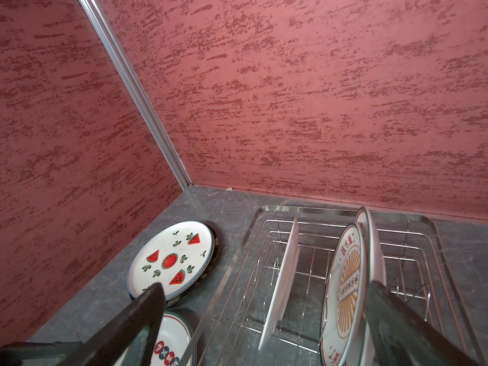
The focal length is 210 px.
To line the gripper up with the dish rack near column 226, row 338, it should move 6 centimeters left and 31 centimeters down.
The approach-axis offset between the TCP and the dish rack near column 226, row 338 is 14 centimeters.
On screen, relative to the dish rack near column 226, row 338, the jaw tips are higher.
